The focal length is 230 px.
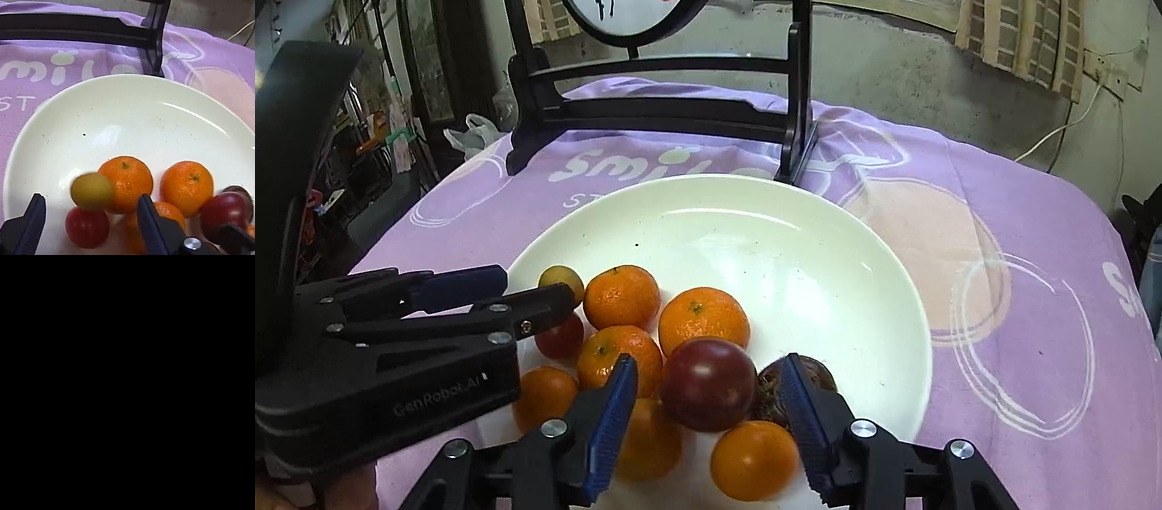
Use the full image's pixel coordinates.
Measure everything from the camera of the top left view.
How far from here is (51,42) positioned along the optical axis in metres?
0.311

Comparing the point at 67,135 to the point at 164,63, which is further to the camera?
the point at 164,63

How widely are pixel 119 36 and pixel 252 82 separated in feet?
0.785

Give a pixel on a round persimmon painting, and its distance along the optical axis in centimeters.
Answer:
(34,20), 26.9 centimeters

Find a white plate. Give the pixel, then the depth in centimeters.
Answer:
(132,121), 23.6 centimeters

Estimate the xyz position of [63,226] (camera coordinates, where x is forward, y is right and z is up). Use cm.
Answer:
(15.2, -4.6, -7.3)

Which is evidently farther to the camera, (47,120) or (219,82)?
(219,82)

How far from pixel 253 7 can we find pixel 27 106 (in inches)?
41.72

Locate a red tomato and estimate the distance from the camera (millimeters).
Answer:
[86, 227], 134 millimeters

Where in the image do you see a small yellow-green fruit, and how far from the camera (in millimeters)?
(92,190), 128 millimeters

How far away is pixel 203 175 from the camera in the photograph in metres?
0.167

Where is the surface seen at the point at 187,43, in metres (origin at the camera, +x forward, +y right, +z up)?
(0.390, 0.113, 0.152)

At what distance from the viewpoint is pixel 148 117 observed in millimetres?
244

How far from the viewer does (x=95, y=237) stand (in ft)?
0.443

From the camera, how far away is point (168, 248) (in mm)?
78

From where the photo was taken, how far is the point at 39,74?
25.8 centimetres

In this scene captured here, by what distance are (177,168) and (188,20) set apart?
36.21 inches

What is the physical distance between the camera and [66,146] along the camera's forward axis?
7.83 inches

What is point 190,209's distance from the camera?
0.158 meters

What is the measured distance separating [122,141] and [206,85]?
0.167 metres

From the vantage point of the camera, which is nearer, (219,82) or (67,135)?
(67,135)
